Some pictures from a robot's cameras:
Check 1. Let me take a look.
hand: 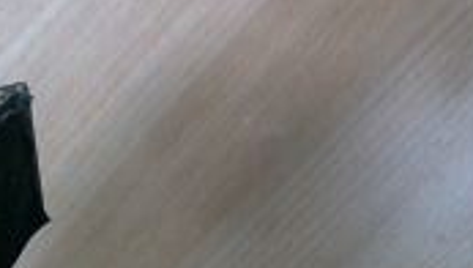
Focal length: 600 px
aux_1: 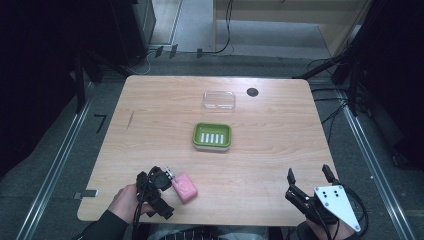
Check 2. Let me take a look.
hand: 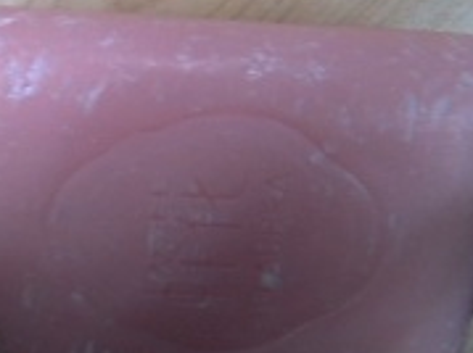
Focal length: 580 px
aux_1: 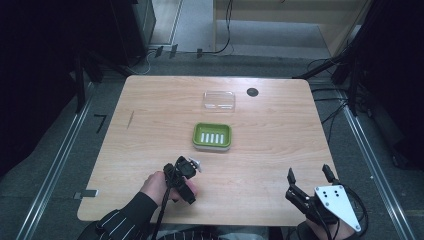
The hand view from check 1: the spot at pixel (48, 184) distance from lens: 14 centimetres
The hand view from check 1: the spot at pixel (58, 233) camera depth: 14 centimetres
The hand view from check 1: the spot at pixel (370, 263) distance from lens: 14 centimetres
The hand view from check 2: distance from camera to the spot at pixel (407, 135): 7 centimetres
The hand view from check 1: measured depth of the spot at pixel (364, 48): 12 centimetres
